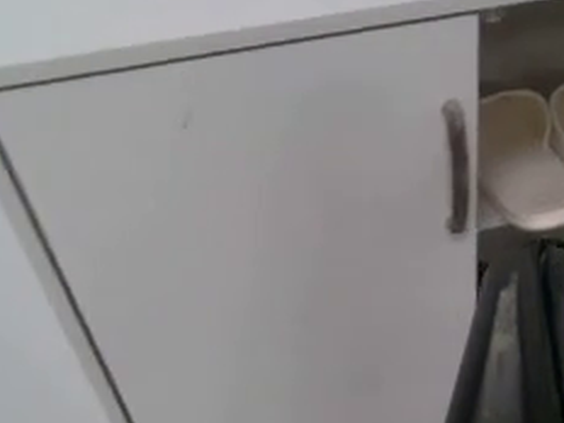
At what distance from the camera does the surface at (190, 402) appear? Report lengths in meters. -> Maybe 0.588 m.
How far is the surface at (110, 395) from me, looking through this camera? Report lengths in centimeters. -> That's 56.2 cm.
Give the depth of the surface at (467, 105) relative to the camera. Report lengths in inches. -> The depth is 19.4 in.
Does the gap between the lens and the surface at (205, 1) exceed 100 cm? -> No.
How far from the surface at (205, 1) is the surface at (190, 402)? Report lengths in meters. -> Looks like 0.279 m.
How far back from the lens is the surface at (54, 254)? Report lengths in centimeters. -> Roughly 49.6 cm.
